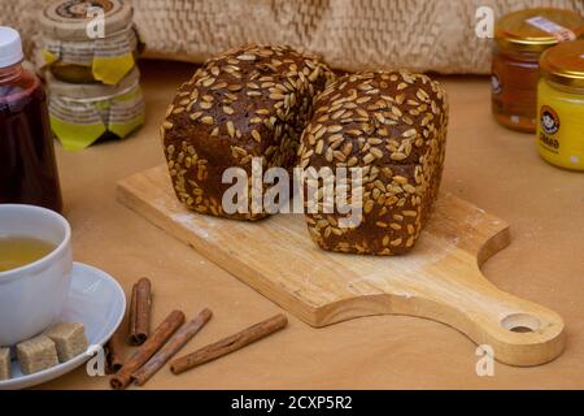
**Question:** Could you work out the distance between the cinnamon stick @ (229, 343) and pixel (283, 208)? Reply in plain English.
**Answer:** The Euclidean distance from the cinnamon stick @ (229, 343) to pixel (283, 208) measures 154 mm.

**Question:** Please tell me the depth of the wooden cutting board @ (367, 280) as seen from the camera. Reply in plain English.
**Answer:** The range from the camera to the wooden cutting board @ (367, 280) is 1111 mm.

**Question:** Camera distance of the dark rye bread loaf @ (383, 154)? Reply in plain English.
**Answer:** Looking through the camera, the dark rye bread loaf @ (383, 154) is about 1103 mm away.

**Question:** From the camera, how far is the brown sugar cube @ (68, 339)? Reply in plain English.
**Answer:** In this image, the depth of the brown sugar cube @ (68, 339) is roughly 1029 mm.

**Question:** Give me the range from the camera to the second bread loaf @ (239, 120). Reply in plain English.
**Answer:** The second bread loaf @ (239, 120) appears at a camera distance of 1153 mm.

**Question:** Less than 500 mm from the camera: is that where the cinnamon stick @ (229, 343) is?
**Answer:** no

**Question:** Please report the distance between the lens and pixel (465, 37). Reply in plain English.
**Answer:** The scene depth at pixel (465, 37) is 1366 mm.

**Question:** Guess how far pixel (579, 242) is from the lens. Reply in plain English.
**Answer:** Pixel (579, 242) has a depth from the camera of 1171 mm.

